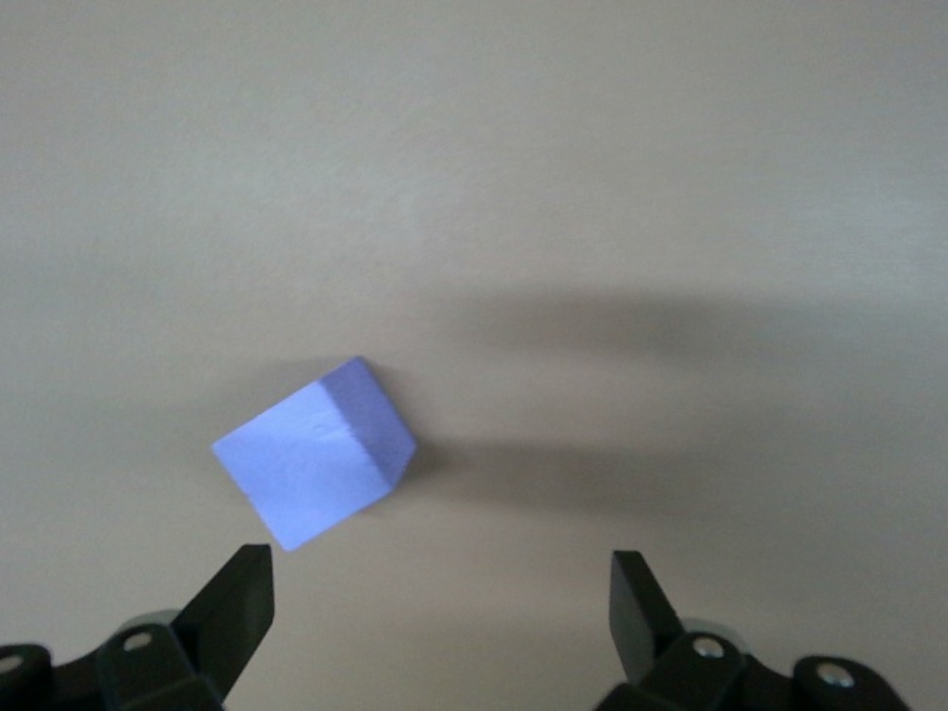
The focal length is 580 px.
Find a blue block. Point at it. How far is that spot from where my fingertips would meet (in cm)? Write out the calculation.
Where the fingertips would meet: pixel (442, 578), depth ≈ 16.4 cm
Blue block: pixel (331, 448), depth ≈ 24.9 cm
Forward = object depth - fingertip depth = 24.9 - 16.4 = 8.5 cm
Right of the fingertips ≈ -5.4 cm
Down from the fingertips ≈ -2.5 cm
Total distance = sqrt(forward^2 + right^2 + down^2) = sqrt(8.5^2 + (-5.4)^2 + (-2.5)^2) = 10.4 cm
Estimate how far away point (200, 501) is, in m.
0.320
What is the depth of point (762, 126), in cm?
26.8
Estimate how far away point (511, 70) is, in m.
0.270
